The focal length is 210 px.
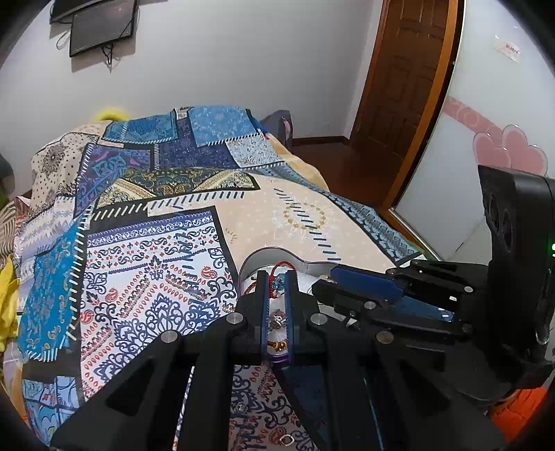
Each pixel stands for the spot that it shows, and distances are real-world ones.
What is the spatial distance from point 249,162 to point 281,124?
0.915 meters

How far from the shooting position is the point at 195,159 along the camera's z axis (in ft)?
1.692

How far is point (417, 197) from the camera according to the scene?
99.8 cm

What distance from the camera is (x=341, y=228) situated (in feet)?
0.854

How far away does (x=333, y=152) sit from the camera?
75.27 inches

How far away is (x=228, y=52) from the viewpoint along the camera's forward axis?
3.222ft

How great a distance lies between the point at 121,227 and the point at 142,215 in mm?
30

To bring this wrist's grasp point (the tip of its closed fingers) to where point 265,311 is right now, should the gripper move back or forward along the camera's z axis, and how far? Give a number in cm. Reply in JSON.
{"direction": "back", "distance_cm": 4.4}

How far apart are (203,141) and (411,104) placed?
5.325ft

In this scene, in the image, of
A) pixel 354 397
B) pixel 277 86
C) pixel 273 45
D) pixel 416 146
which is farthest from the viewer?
pixel 277 86

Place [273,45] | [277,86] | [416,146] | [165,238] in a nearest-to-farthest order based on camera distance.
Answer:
[165,238] → [416,146] → [273,45] → [277,86]

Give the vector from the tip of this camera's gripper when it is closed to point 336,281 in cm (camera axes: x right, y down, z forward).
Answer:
(4.5, 1.0, 2.5)

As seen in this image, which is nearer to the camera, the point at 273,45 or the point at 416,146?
the point at 416,146

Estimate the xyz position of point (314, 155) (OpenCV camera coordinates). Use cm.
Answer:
(32.5, -60.0, 179.8)

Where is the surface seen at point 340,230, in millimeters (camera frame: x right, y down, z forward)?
(78, 9, 255)

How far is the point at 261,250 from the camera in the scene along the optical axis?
0.626 feet

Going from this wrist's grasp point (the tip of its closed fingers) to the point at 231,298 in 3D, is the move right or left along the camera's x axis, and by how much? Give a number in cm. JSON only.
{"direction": "left", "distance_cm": 4.3}

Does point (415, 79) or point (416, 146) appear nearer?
point (416, 146)

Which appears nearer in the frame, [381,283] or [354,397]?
[354,397]

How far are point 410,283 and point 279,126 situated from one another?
1.364 m

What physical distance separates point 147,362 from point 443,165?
120.0cm

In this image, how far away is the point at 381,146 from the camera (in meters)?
1.684

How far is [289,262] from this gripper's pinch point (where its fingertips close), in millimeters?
61

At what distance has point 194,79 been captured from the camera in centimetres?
101.8

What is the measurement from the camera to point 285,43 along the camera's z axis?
109.4 centimetres

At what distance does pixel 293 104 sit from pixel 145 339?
175.3cm

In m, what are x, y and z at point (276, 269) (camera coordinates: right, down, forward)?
(-0.001, 0.040, 0.185)
